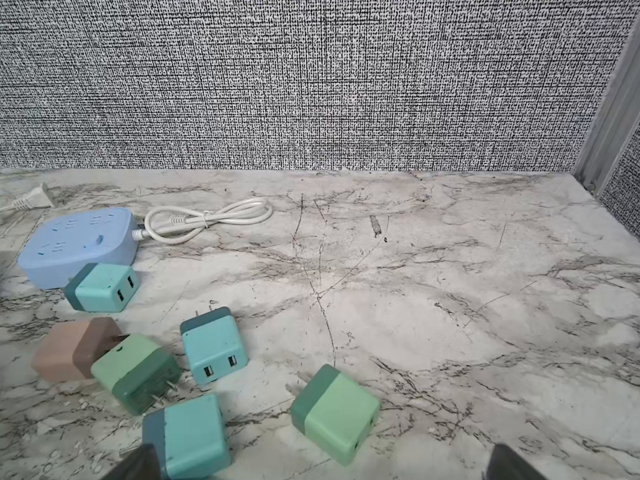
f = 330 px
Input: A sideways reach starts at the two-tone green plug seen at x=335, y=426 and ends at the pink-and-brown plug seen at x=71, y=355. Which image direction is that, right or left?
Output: left
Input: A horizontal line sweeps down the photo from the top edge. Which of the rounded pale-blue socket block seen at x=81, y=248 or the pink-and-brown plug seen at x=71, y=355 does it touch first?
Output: the rounded pale-blue socket block
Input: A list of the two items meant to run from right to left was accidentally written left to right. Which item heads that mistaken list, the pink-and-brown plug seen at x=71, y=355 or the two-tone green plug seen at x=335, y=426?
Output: the pink-and-brown plug
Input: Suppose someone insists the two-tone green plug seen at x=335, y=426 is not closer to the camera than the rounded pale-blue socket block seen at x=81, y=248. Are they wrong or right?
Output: wrong
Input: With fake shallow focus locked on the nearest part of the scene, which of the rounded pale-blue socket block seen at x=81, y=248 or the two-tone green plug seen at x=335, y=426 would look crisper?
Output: the two-tone green plug
